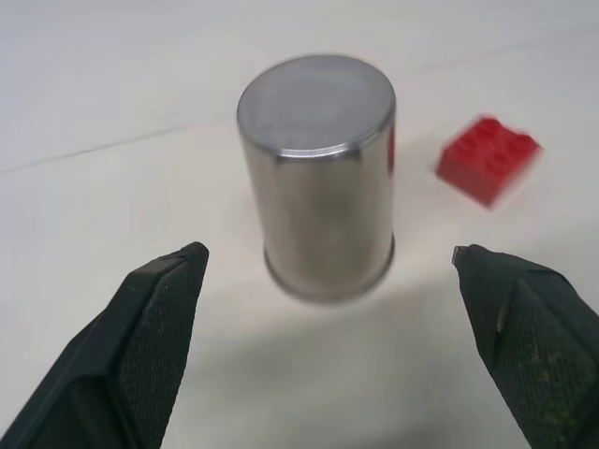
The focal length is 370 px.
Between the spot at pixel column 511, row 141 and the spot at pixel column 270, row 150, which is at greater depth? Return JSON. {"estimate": "spot at pixel column 511, row 141"}
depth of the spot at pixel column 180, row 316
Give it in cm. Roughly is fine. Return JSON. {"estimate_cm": 8}
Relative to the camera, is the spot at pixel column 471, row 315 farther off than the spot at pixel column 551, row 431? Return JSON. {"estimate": true}
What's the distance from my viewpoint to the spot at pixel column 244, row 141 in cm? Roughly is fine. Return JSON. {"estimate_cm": 12}
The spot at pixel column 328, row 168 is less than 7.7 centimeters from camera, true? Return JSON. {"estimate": false}
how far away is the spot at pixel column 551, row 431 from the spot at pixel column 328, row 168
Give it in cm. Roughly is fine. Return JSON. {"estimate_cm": 8}
